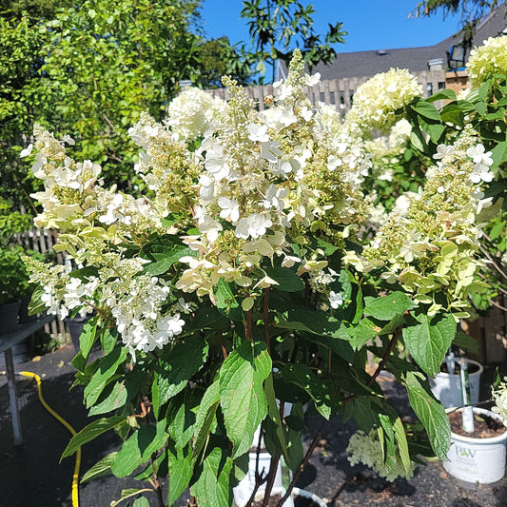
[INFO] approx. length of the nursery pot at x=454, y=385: 0.8 feet.
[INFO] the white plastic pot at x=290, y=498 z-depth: 6.5 feet.
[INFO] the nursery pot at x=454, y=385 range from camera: 9.7 feet.
